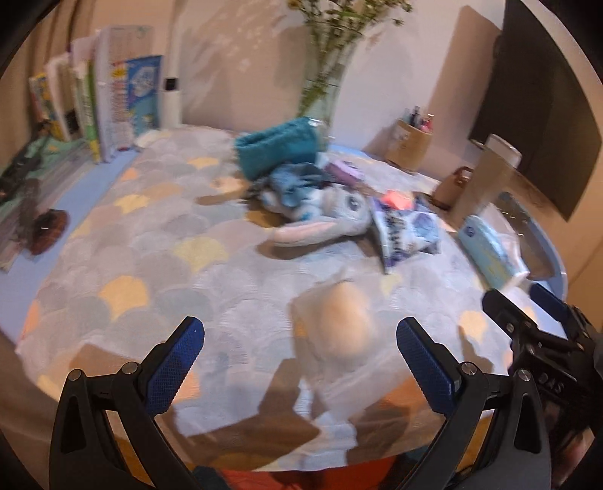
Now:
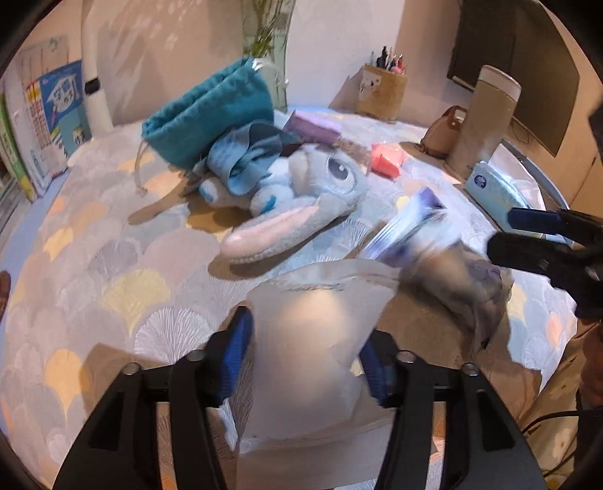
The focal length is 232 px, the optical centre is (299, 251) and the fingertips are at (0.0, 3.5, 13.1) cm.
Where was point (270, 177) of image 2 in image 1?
[309, 200]
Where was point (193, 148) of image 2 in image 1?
[260, 166]
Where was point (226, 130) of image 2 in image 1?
[285, 161]
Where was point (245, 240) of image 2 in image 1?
[288, 233]
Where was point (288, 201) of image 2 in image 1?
[317, 217]
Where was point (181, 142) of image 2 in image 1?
[255, 159]
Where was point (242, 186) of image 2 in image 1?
[290, 201]
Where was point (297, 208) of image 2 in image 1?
[323, 221]
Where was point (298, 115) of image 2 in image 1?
[334, 164]
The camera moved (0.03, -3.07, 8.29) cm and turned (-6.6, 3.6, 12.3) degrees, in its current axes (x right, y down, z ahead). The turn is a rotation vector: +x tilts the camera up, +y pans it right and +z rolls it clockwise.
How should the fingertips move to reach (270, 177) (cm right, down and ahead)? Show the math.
Same point in image 1: (309, 200)
Lens distortion: too large to triangulate
Depth ≈ 14.5 cm
Right of the camera ≈ -1.9 cm
Down from the camera ≈ -4.8 cm
From the fingertips = (right, down, depth) - fingertips = (-1.9, -4.8, 14.5) - (0.0, 3.5, 13.1) = (-1.9, -8.3, 1.4) cm
Between the fingers? no
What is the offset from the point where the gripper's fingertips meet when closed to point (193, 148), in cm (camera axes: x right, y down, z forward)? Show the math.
Same point in image 1: (260, 166)
Lens distortion: too large to triangulate
Depth ≈ 14.4 cm
Right of the camera ≈ -7.7 cm
Down from the camera ≈ -7.5 cm
From the fingertips = (right, down, depth) - fingertips = (-7.7, -7.5, 14.4) - (0.0, 3.5, 13.1) = (-7.7, -11.0, 1.3) cm
Between the fingers? no
